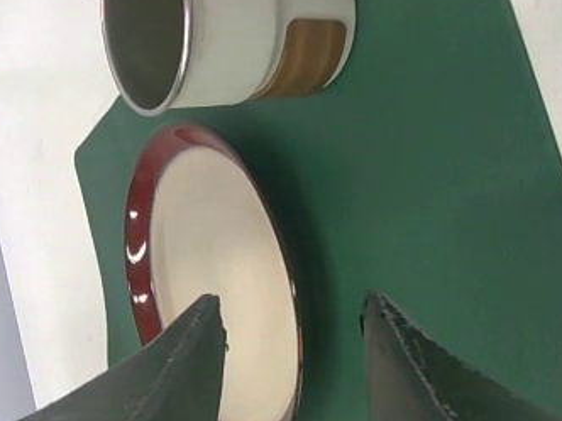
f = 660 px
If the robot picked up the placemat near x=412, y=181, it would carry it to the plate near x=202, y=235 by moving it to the left in the frame.
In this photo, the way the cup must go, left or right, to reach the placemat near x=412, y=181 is right.
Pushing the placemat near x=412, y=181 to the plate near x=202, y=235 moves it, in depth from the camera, farther
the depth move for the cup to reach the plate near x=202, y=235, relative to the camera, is farther
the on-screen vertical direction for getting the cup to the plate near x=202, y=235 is down
